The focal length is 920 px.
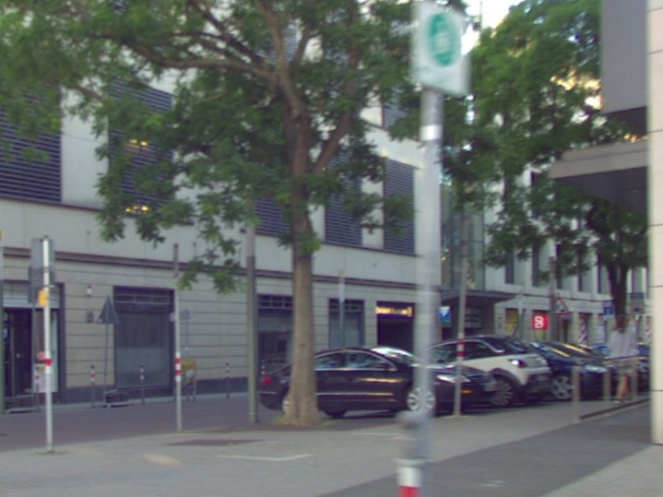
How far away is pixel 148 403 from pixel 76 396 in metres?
2.97

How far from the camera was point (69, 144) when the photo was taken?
2654 cm

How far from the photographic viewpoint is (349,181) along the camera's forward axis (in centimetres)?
1577

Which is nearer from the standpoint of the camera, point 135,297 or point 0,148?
point 0,148

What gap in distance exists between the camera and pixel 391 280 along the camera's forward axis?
43075 mm

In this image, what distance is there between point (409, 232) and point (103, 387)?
23.4 metres

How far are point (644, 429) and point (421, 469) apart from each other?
3.50m

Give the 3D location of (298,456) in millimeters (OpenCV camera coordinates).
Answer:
(-323, 1957, 8854)

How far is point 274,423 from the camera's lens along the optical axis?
12872mm

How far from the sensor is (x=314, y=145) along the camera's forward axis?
15.8 m

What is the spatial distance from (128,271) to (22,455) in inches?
757

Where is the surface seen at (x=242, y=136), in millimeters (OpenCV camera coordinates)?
(-1725, -2039, 17614)

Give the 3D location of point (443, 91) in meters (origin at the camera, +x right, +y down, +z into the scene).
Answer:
(0.54, -0.76, 4.93)

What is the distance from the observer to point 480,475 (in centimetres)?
761

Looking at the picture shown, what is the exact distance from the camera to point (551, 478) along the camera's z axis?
7478mm

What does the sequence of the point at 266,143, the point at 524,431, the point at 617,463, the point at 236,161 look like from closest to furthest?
the point at 617,463 < the point at 524,431 < the point at 236,161 < the point at 266,143

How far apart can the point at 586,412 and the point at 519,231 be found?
19.9m

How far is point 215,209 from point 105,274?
1370cm

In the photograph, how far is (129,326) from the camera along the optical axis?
137 feet

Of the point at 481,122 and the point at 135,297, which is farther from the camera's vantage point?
the point at 135,297

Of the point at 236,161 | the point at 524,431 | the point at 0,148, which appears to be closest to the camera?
the point at 524,431

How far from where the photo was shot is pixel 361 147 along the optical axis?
17204mm

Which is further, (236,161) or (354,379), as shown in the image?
(354,379)
